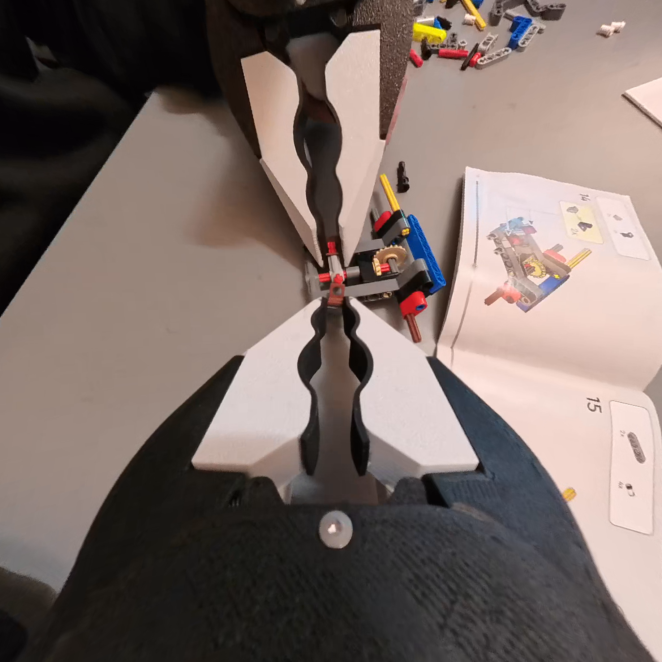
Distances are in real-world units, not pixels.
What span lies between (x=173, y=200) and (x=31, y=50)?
8.35 inches

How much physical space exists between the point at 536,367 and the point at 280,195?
0.544 ft

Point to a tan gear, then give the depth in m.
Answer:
(389, 260), 0.169 m

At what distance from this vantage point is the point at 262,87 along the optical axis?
137 millimetres

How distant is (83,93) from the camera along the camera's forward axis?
24.4 centimetres

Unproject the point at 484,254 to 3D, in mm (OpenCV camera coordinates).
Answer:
(84, -42, 156)

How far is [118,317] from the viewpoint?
0.190m

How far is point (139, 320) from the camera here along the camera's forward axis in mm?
188

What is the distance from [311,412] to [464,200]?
0.168 meters

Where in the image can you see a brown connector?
(336,292)

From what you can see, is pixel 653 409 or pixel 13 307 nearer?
pixel 653 409

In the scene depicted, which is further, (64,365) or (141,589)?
(64,365)

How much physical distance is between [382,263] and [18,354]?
9.22 inches

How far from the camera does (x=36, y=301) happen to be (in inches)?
7.85

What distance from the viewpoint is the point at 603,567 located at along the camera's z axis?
125mm

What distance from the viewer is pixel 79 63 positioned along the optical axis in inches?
10.06

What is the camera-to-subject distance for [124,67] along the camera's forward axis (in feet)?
0.817

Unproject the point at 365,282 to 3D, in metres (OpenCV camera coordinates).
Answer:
(0.021, -0.028, 0.165)

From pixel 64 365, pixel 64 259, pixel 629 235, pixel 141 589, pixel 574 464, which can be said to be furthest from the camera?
pixel 64 259

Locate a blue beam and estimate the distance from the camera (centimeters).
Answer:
(427, 252), 16.1 centimeters
